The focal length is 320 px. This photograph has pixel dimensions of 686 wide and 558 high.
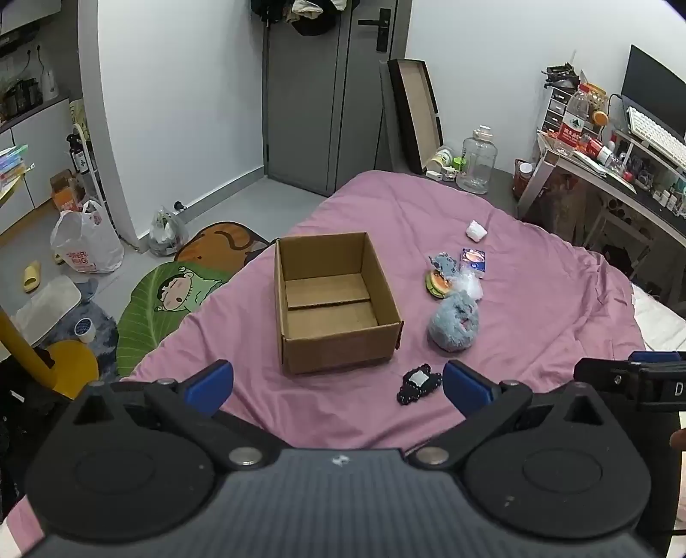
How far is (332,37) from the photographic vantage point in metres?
1.14

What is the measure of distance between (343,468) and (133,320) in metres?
1.21

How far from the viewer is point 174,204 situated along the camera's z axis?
1350mm

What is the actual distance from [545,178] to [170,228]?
139.6cm

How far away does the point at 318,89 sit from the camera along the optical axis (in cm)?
135.5

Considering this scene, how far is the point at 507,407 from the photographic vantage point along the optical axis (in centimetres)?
7.4

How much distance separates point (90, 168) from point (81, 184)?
0.33 metres

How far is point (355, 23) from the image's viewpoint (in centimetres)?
105.2

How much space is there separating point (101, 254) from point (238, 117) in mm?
962

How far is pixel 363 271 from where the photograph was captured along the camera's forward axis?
22.28 inches

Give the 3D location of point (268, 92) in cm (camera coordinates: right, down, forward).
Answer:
(-39.4, -106.4, 149.7)

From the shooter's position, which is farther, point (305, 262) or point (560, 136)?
point (560, 136)

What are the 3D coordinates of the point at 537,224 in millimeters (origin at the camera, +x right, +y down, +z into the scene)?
(860, -267, 1177)

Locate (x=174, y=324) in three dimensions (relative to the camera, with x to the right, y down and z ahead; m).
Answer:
(-0.580, 0.134, 1.009)

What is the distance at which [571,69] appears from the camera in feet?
2.28

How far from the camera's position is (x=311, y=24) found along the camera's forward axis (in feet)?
3.42

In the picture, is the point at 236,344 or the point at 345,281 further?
the point at 345,281

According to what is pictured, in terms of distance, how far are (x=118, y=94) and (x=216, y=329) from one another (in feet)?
3.55

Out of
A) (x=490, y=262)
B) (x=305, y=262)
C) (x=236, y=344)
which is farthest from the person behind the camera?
(x=490, y=262)

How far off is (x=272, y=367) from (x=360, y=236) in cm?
25.4

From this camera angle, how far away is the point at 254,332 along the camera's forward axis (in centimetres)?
47.7

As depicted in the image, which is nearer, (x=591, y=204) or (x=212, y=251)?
(x=591, y=204)

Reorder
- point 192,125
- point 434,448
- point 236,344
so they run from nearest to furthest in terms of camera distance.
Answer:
point 434,448 < point 236,344 < point 192,125
